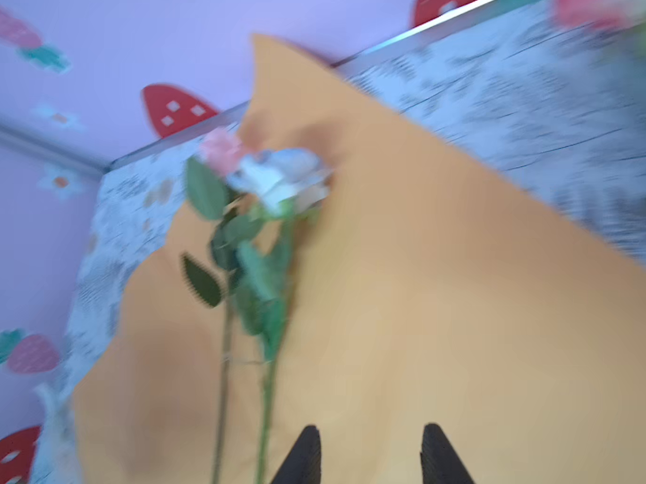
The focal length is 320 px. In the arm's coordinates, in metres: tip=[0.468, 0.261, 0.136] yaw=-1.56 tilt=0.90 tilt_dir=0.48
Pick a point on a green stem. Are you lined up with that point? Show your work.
Green stem: pixel (270, 363)
Spot straight below the gripper: (466, 406)
Gap right in the picture ≈ -0.166 m
Gap up in the picture ≈ 0.026 m
Picture right, in the arm's axes = (cos(yaw), sin(yaw)) = (cos(-1.56), sin(-1.56)) = (0.011, -1.000)
Picture up, in the arm's axes = (-sin(yaw), cos(yaw)) = (1.000, 0.011)
Move = gap right × picture right + gap up × picture up = -0.166 × (0.011, -1.000) + 0.026 × (1.000, 0.011) = (0.024, 0.166) m
Goal = tip + move = (0.468, 0.261) + (0.024, 0.166) = (0.492, 0.427) m
Distance to move = √(0.024² + 0.166²) = 0.168 m
Lined up (within 0.02 m)? 0.168 ≥ 0.02, so no
